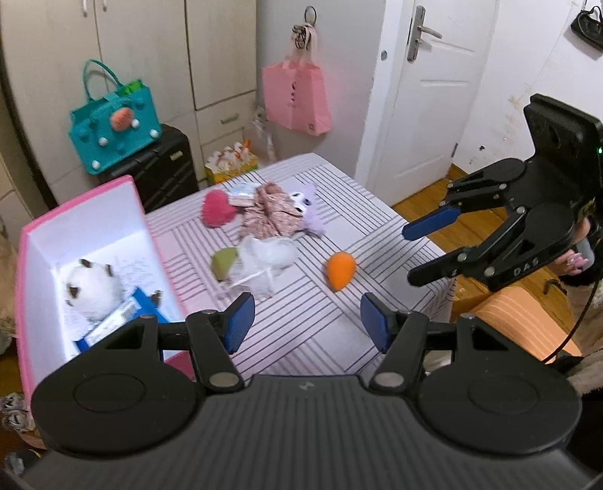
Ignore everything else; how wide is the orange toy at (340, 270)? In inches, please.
Around 1.9 inches, I'd say.
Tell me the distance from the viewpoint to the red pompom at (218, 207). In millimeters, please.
Looks like 422 millimeters.
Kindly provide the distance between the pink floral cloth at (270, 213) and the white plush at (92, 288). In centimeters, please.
Best guess: 26.3 centimeters.
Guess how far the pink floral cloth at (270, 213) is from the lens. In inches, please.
I'd say 15.5 inches.
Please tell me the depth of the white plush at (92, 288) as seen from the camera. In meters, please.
Maybe 0.269 meters.
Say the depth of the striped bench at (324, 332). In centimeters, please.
Approximately 33.1 centimeters.
